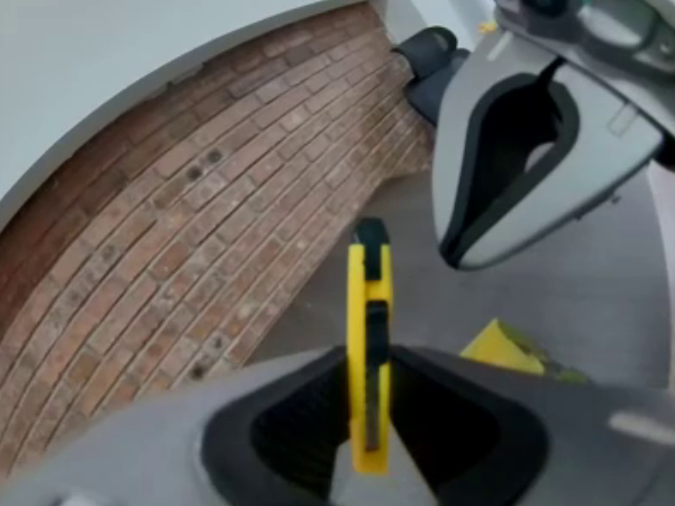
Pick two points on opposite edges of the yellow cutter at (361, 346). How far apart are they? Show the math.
Real size ≈ 1.9 cm
Edge pixels: (345, 346), (390, 347)
Size in the image = √((390 − 345)² + (347 − 346)²) = 45 px
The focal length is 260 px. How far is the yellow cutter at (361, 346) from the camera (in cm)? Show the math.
Distance = focal length × real size ÷ size in the image = 260 × 1.9 ÷ 45 = 11.0 cm
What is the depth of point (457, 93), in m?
0.119
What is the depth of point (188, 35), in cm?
46.9
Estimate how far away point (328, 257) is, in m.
0.812
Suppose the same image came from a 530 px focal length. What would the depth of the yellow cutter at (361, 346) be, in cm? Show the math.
Distance = focal length × real size ÷ size in the image = 530 × 1.9 ÷ 45 = 22.4 cm
